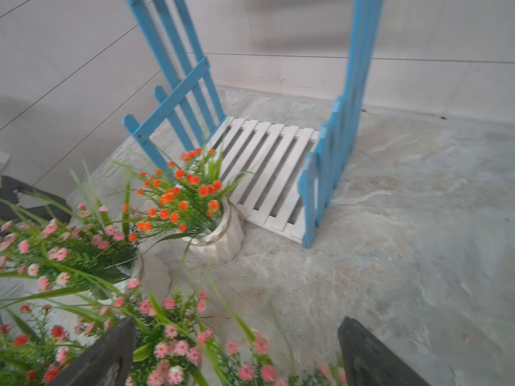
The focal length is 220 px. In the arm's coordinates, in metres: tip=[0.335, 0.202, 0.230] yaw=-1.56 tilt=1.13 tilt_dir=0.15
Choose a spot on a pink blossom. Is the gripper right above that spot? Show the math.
Pink blossom: at (268, 373)
Going straight down, the gripper lands at: (266, 346)
Offset right in the picture ≈ 0.000 m
Offset up in the picture ≈ -0.014 m
Picture right, in the arm's axes = (cos(yaw), sin(yaw)) = (cos(-1.56), sin(-1.56)) = (0.011, -1.000)
Picture up, in the arm's axes = (-sin(yaw), cos(yaw)) = (1.000, 0.011)
Move = offset right * picture right + offset up * picture up = 0.000 * (0.011, -1.000) + (-0.014) * (1.000, 0.011) = (-0.014, 0.000) m
Target = tip + move = (0.335, 0.202) + (-0.014, 0.000) = (0.321, 0.202) m
Length of the move = sqrt((-0.014)^2 + 0.000^2) = 0.014 m
Lined up (within 0.02 m)? 0.014 < 0.02, so yes
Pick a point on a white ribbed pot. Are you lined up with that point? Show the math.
White ribbed pot: at (217, 247)
Going straight down, the gripper lands at: (266, 346)
Offset right in the picture ≈ -0.078 m
Offset up in the picture ≈ 0.123 m
Picture right, in the arm's axes = (cos(yaw), sin(yaw)) = (cos(-1.56), sin(-1.56)) = (0.011, -1.000)
Picture up, in the arm's axes = (-sin(yaw), cos(yaw)) = (1.000, 0.011)
Move = offset right * picture right + offset up * picture up = -0.078 * (0.011, -1.000) + 0.123 * (1.000, 0.011) = (0.122, 0.079) m
Target = tip + move = (0.335, 0.202) + (0.122, 0.079) = (0.457, 0.281) m
Length of the move = sqrt(0.122^2 + 0.079^2) = 0.145 m
Lined up (within 0.02 m)? 0.145 >= 0.02, so no
